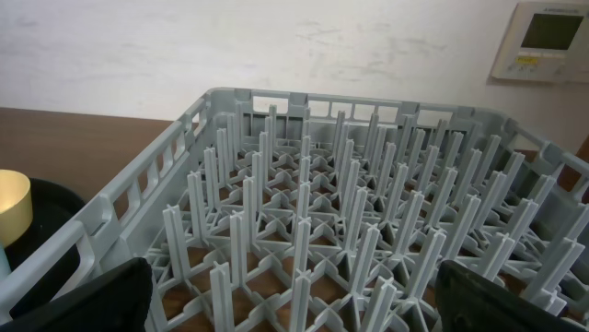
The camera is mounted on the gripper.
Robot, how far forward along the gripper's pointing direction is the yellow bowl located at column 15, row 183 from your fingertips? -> 21.8 cm.
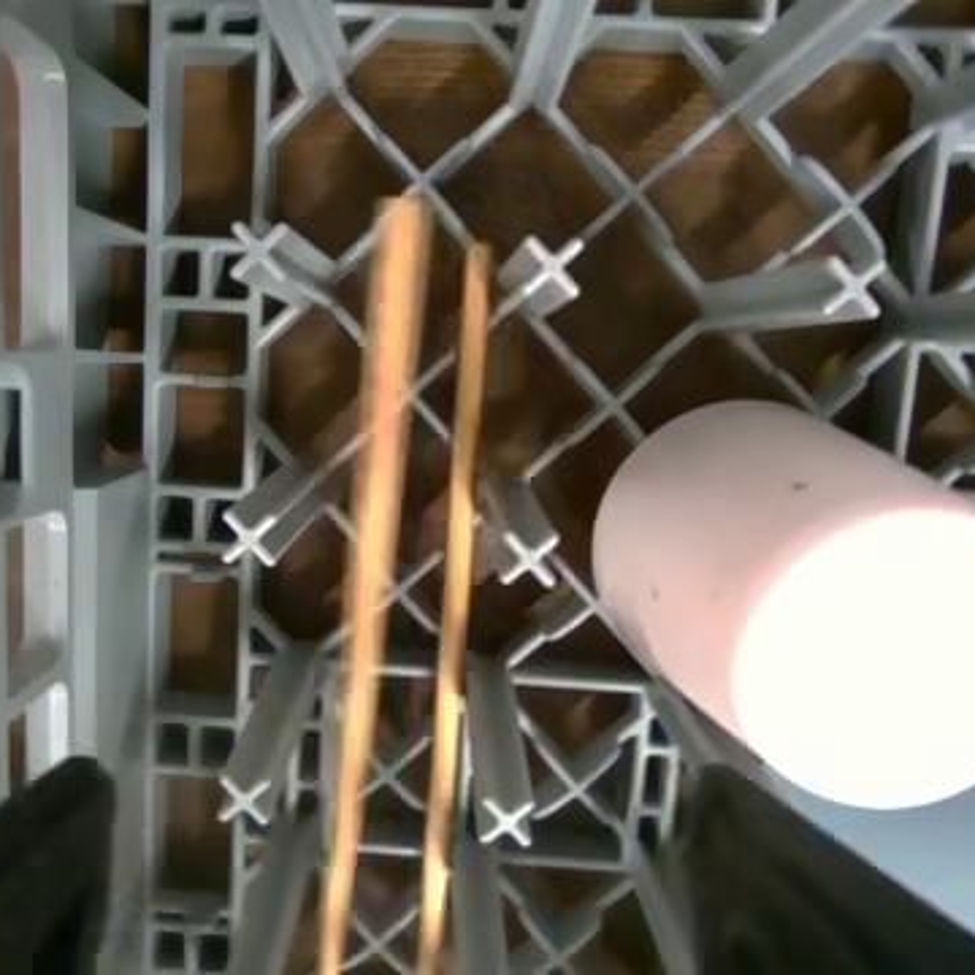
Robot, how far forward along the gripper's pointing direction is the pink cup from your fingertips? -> 5.4 cm.
